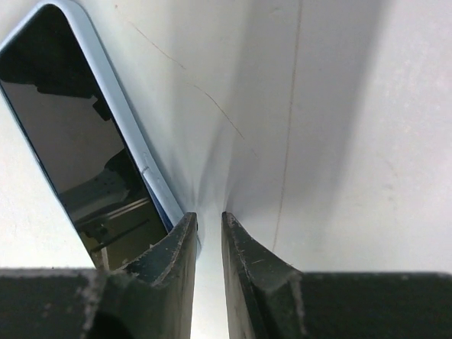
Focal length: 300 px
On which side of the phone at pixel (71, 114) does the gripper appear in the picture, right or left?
Right
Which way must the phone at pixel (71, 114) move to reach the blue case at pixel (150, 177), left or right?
Right
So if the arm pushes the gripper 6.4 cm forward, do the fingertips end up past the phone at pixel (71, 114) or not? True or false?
True
